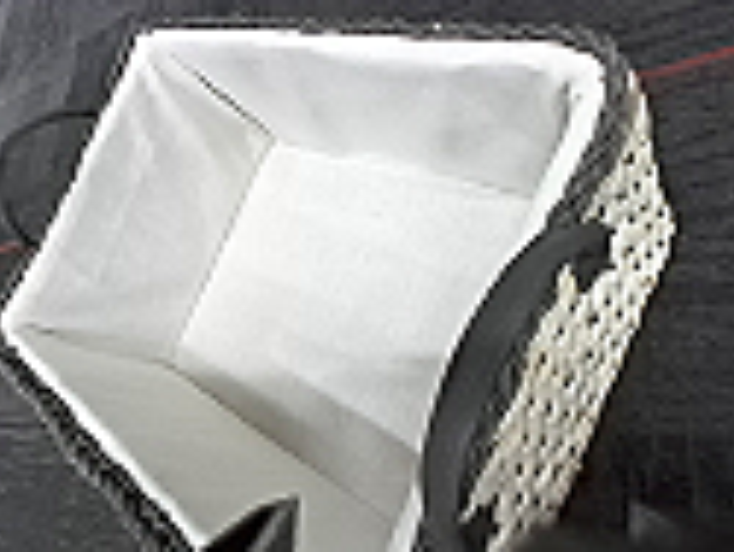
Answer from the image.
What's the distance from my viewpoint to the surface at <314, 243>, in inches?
17.9 inches
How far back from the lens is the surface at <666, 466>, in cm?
29.0 centimeters
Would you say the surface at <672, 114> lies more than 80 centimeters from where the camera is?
Nope
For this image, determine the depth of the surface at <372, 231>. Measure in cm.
42.4 centimeters
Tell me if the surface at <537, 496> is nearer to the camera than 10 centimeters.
Nope
